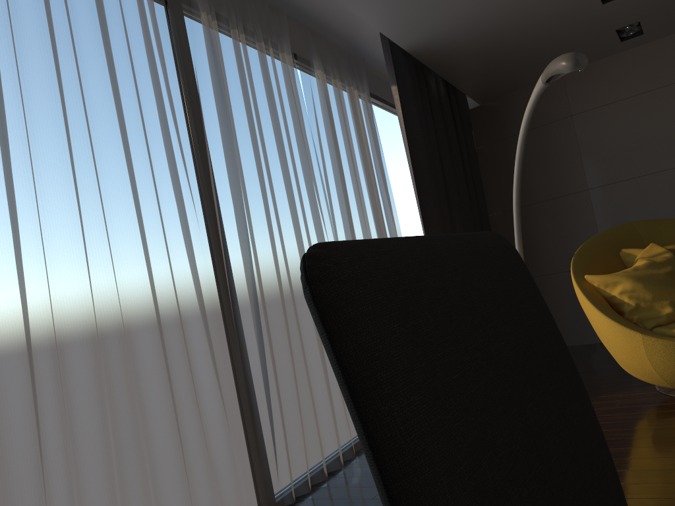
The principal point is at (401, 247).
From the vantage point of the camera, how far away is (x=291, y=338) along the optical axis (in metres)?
3.00

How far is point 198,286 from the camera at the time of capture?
7.80 ft

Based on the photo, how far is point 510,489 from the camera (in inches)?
14.7

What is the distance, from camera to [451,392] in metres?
0.37

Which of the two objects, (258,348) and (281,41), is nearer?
(258,348)

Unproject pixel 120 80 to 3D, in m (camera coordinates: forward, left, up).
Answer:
(2.32, 1.12, 0.67)

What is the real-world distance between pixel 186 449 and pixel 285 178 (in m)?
1.51

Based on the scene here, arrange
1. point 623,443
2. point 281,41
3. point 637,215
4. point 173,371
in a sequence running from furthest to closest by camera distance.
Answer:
point 637,215 → point 281,41 → point 623,443 → point 173,371

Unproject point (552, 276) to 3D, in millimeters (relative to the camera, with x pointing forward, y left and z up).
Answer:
(5543, -1441, -279)

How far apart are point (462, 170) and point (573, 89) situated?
128 centimetres

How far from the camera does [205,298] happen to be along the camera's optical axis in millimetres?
2478

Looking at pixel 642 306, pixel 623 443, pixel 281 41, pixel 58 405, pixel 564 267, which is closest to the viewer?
pixel 58 405

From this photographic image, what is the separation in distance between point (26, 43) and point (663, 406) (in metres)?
3.25

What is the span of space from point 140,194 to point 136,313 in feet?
1.59

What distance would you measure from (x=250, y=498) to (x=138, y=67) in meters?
1.87

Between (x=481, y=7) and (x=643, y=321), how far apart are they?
6.96 feet

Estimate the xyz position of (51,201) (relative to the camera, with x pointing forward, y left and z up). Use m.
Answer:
(1.93, 1.16, 0.15)

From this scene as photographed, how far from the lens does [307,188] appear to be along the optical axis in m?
3.40

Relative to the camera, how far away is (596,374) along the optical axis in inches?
161

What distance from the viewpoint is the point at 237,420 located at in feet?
8.18

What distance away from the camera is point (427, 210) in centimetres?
424

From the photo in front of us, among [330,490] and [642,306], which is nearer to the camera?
[330,490]

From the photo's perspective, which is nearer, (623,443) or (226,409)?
(226,409)
